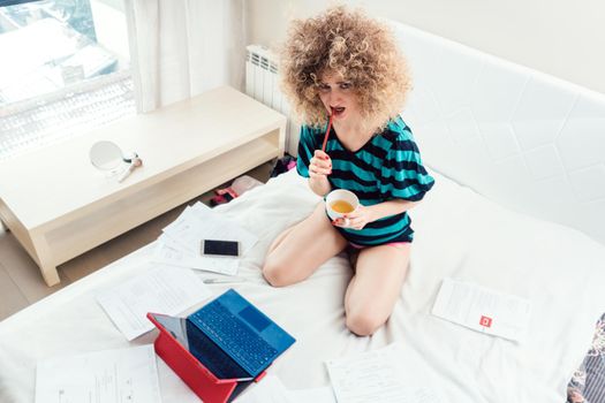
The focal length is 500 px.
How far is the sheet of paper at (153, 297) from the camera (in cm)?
143.4
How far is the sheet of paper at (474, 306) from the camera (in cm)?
147.8
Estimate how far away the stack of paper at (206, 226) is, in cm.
164.8
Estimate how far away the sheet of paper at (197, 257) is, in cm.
156.1
